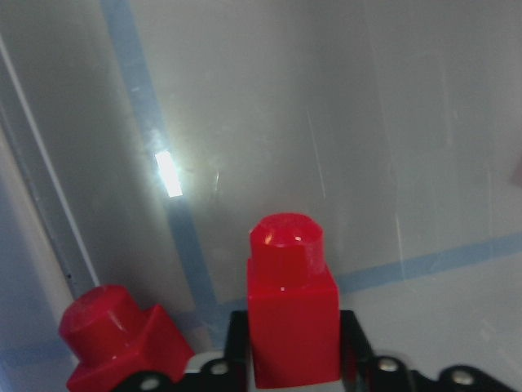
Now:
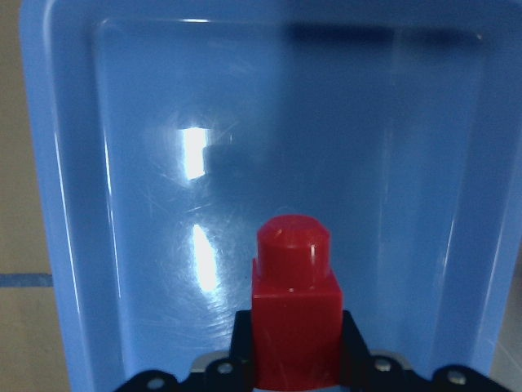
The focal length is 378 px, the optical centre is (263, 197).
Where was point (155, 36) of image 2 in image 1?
out of view
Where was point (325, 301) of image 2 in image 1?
moved
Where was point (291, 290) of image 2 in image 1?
moved
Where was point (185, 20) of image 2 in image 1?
out of view
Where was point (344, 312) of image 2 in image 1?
on the gripper
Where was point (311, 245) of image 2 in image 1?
moved
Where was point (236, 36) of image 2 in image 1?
out of view
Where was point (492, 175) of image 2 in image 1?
out of view
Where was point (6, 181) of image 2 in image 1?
out of view
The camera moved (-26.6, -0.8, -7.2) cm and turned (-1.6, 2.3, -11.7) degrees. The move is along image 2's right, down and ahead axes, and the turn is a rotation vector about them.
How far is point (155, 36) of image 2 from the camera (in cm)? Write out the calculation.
In image 1: out of view, so can't triangulate
Depth ≈ 18.9 cm
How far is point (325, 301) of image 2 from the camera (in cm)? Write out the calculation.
In image 1: it moved, so can't triangulate
Depth ≈ 12.6 cm
